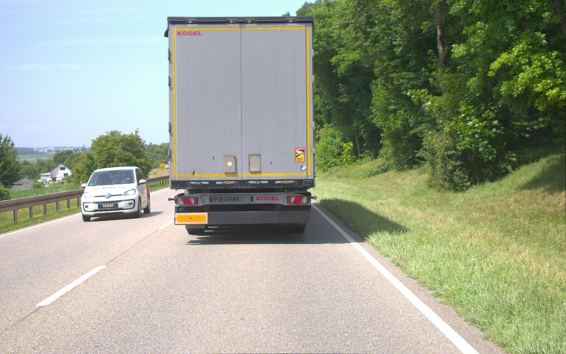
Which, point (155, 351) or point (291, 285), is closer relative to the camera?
point (155, 351)

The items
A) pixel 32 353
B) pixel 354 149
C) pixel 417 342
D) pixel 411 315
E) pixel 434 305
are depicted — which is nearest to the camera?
pixel 32 353

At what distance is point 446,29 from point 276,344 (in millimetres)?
33171

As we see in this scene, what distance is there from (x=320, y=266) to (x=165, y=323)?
507 centimetres

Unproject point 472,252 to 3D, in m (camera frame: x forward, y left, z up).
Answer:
(15.61, -2.96, -1.21)

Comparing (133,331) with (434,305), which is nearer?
(133,331)

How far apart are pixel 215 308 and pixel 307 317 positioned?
112 centimetres

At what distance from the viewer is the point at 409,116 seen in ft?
192

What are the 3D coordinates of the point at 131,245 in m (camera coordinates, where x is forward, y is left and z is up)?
(18.25, 2.71, -1.29)

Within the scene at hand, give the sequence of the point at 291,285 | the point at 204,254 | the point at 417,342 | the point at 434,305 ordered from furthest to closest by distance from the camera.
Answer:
1. the point at 204,254
2. the point at 291,285
3. the point at 434,305
4. the point at 417,342

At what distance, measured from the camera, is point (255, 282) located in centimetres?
1257

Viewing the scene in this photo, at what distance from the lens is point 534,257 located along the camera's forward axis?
1605 centimetres

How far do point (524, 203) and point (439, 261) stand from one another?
14435 mm

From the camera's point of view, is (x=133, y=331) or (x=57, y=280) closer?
(x=133, y=331)

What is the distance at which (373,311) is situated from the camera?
33.5 ft

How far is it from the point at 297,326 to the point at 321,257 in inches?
252

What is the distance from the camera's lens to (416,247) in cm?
1574

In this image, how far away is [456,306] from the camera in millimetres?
10402

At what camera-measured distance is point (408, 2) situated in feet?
143

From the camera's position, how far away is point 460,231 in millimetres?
20443

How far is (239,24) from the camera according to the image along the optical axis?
56.2ft

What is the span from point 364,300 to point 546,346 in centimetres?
365

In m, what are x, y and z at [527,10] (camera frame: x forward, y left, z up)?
(26.47, -6.45, 4.24)
